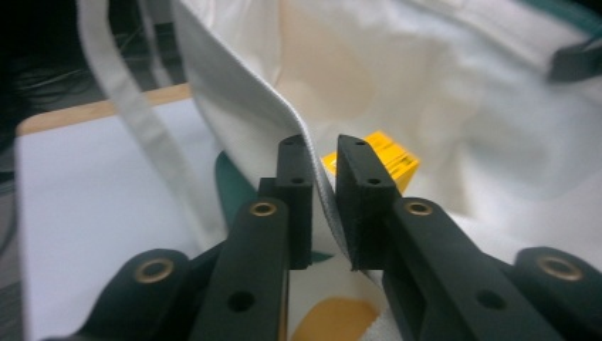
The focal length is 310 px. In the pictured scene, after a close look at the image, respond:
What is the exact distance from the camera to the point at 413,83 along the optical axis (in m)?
0.237

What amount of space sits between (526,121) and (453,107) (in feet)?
0.155

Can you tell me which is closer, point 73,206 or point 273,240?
point 273,240

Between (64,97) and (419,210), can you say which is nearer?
(419,210)

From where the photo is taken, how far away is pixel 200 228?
0.275 metres

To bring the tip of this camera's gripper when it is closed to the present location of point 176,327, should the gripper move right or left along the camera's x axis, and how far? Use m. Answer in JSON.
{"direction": "left", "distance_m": 0.027}

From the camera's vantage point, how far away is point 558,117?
0.668ft

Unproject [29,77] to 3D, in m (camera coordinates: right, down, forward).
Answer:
(-1.340, -0.460, 1.507)

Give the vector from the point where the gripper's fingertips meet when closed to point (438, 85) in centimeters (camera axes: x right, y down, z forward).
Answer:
(9.8, -5.9, 12.2)

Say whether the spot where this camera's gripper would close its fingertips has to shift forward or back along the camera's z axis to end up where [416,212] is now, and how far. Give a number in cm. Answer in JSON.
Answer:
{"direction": "back", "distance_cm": 3.2}

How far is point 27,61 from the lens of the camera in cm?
155.0

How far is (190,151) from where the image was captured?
1.129 feet

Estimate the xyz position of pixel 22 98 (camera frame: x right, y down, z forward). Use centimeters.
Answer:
(-121.0, -31.2, 132.6)

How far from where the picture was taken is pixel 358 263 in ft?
0.297

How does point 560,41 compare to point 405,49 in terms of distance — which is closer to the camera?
point 560,41

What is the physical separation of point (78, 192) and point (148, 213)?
0.072m

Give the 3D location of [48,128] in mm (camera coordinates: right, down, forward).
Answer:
(-302, -51, 366)

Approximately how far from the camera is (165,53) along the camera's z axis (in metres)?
1.804

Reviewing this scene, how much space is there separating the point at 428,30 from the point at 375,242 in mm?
189

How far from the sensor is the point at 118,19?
1.724 meters

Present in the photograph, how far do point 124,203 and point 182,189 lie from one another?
53 mm

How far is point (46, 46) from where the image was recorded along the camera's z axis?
152.2 cm

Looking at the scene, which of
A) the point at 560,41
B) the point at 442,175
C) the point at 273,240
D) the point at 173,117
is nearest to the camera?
the point at 273,240

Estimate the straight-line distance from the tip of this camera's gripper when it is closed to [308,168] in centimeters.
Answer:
1.6

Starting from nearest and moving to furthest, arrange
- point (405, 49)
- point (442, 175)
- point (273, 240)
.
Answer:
point (273, 240)
point (405, 49)
point (442, 175)

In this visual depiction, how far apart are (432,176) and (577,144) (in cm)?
9.6

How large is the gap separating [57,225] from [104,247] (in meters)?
0.051
